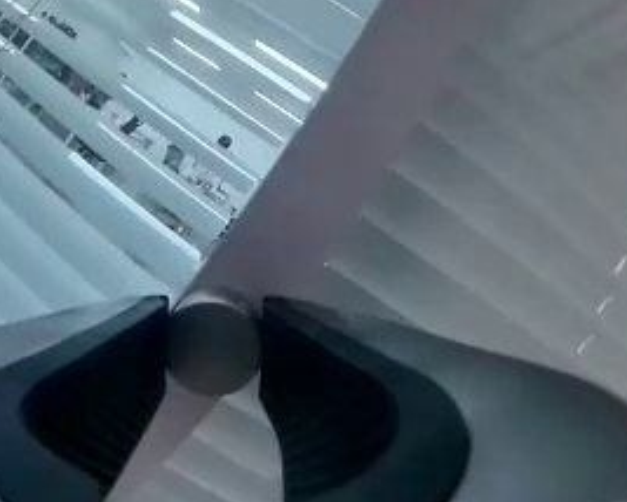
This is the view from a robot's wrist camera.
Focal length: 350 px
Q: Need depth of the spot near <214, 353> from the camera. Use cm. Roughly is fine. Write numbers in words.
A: Eleven centimetres
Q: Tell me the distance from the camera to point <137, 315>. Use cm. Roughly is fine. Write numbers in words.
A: Nine centimetres
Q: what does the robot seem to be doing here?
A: it seems to be gripping or moving a long bar with a rounded end next to some pale slats.
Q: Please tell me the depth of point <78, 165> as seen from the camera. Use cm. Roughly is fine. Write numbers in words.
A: Thirteen centimetres
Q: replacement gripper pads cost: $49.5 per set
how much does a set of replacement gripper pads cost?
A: a set costs $49.5.
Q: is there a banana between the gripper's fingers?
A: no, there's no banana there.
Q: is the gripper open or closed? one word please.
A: closed
